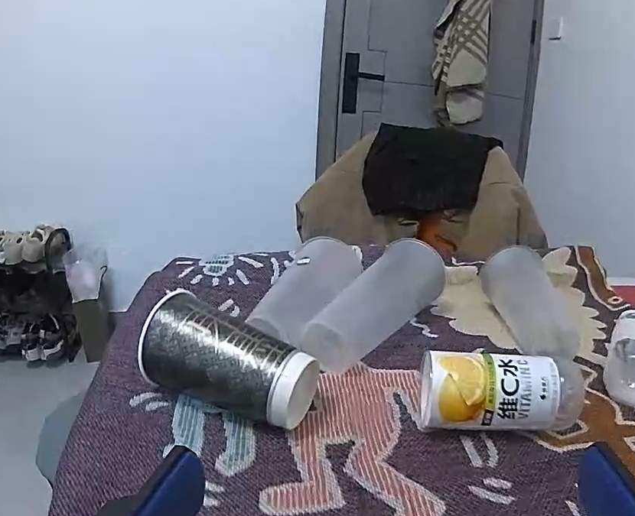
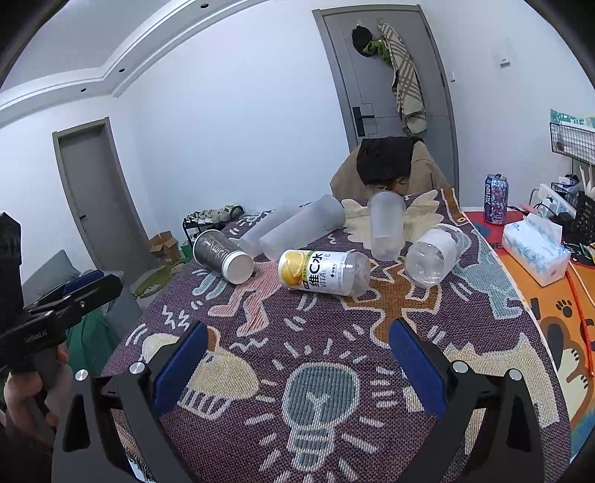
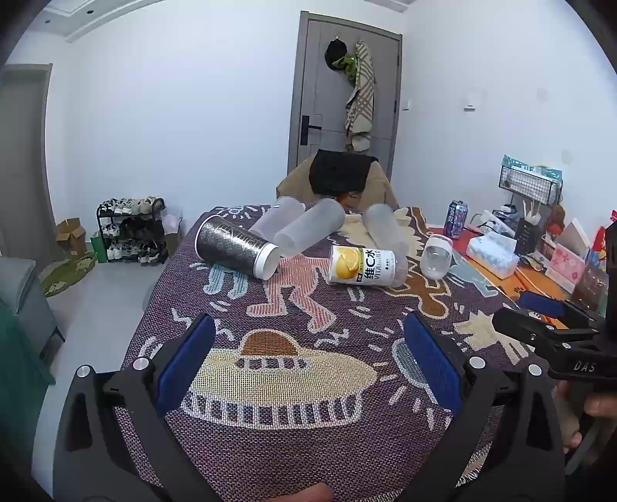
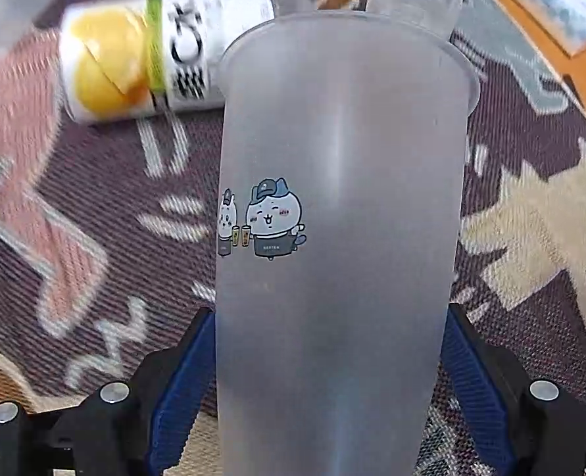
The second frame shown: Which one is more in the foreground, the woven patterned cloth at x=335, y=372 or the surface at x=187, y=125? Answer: woven patterned cloth at x=335, y=372
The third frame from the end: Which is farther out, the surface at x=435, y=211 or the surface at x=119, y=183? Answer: surface at x=119, y=183
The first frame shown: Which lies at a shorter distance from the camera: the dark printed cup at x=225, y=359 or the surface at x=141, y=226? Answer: dark printed cup at x=225, y=359
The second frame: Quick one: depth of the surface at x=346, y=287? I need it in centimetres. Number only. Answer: 29.7
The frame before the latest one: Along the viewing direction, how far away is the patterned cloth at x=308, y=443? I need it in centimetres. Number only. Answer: 16.0
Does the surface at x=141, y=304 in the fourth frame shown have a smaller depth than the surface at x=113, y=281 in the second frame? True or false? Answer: false
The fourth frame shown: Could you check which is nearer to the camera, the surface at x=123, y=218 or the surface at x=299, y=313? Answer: surface at x=299, y=313
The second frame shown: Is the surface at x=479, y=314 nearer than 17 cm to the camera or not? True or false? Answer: false
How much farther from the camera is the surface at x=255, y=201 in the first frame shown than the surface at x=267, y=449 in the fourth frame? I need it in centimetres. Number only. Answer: 174.0
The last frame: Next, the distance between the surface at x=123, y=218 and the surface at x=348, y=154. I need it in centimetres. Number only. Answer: 13.5
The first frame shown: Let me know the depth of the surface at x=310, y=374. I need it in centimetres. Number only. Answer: 35.9
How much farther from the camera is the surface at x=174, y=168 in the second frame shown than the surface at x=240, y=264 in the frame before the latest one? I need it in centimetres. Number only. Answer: 159.7
